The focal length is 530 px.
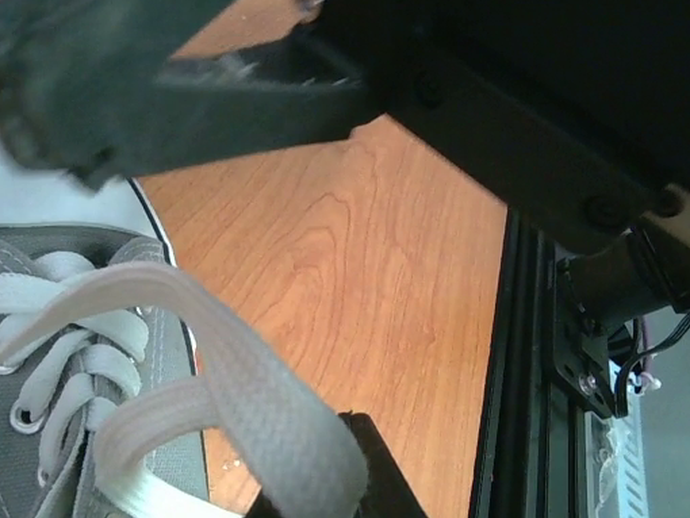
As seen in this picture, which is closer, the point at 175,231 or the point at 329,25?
the point at 329,25

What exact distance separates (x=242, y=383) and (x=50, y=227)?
10.5 cm

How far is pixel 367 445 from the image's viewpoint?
0.077m

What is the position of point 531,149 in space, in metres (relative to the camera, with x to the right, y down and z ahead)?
(0.033, -0.019, 0.094)

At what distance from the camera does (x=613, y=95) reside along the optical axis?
8.4cm

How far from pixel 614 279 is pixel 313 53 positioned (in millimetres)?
371

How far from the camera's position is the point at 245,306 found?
238 mm

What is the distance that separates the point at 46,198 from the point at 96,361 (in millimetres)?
57

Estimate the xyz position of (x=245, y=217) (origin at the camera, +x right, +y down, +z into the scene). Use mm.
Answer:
(-49, -21, 262)

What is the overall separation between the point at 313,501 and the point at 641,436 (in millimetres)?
442

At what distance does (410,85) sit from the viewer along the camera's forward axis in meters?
0.101

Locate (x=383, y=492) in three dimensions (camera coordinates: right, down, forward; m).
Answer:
(0.005, 0.029, 0.067)

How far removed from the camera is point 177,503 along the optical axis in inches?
5.03

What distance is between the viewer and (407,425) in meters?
0.268

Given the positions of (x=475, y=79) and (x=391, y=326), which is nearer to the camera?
(x=475, y=79)

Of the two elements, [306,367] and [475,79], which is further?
[306,367]

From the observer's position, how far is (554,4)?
7.8 centimetres

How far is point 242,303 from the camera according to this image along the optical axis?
237 millimetres

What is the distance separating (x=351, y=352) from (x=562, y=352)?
0.625 ft

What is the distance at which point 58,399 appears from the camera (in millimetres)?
124

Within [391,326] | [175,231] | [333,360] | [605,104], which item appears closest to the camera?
[605,104]

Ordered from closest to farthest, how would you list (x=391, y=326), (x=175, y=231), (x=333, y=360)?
(x=175, y=231) < (x=333, y=360) < (x=391, y=326)

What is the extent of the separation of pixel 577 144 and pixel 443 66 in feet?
0.088
